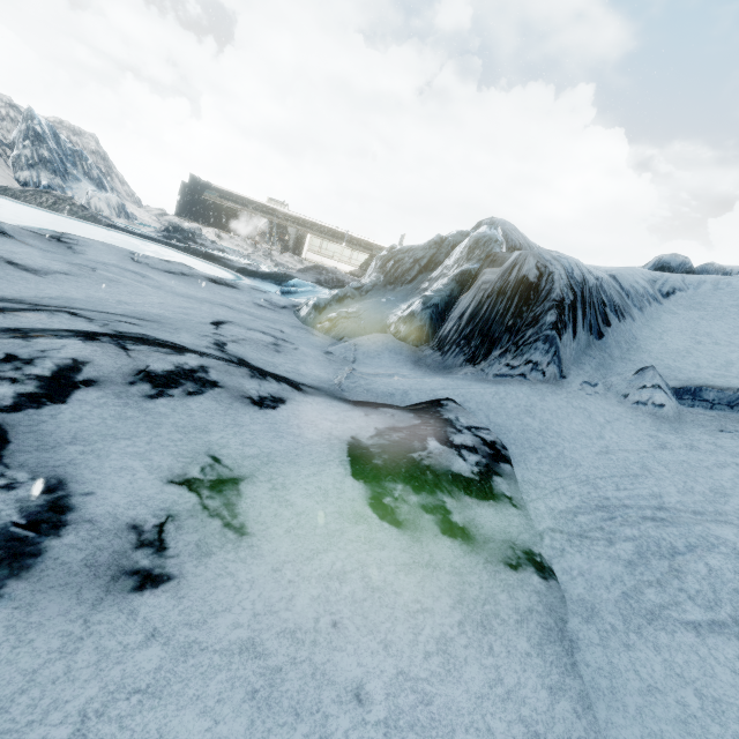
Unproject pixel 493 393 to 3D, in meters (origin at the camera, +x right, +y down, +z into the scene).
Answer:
(1.84, 0.35, 5.48)

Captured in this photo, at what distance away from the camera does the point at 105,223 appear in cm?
1906

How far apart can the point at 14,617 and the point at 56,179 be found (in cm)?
3412

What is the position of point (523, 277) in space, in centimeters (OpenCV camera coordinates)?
(282, -168, 677)

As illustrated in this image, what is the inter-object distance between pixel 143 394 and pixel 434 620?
2.70 m

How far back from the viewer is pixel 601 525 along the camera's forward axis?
3.09 m

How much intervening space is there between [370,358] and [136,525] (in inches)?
241

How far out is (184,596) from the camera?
5.81 feet

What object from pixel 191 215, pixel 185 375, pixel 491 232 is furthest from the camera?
pixel 191 215

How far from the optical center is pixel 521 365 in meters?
6.14

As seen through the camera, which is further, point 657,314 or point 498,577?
point 657,314

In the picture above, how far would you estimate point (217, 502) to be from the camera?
7.65 ft

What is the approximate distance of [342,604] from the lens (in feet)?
6.61

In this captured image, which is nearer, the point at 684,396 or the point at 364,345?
the point at 684,396

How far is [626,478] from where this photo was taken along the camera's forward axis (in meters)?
3.68

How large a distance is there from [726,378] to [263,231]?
50.6 meters

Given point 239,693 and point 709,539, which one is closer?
point 239,693

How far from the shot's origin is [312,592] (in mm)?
2023

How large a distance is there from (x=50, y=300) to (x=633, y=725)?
25.3 ft

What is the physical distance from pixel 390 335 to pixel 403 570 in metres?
7.07

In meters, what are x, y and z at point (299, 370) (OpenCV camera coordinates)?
(-1.15, 0.01, 6.11)

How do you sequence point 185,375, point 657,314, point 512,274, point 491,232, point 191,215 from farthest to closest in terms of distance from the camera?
point 191,215 → point 491,232 → point 657,314 → point 512,274 → point 185,375

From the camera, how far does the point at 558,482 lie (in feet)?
11.9
